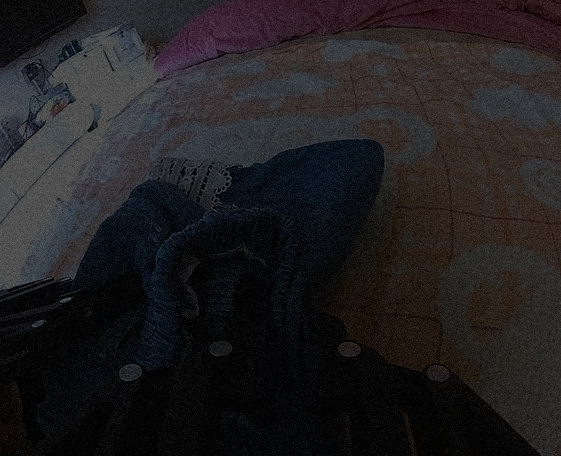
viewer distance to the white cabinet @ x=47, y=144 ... 1045 millimeters.
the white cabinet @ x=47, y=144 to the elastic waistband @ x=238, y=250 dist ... 1514 millimeters.
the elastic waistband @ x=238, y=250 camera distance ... 111 millimeters.
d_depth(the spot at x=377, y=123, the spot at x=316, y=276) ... 153 millimeters.
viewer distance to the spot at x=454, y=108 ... 247 millimeters.
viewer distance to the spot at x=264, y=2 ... 666 millimeters.
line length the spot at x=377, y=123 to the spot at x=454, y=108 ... 89 millimeters.
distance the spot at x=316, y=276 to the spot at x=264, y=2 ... 874 millimeters.
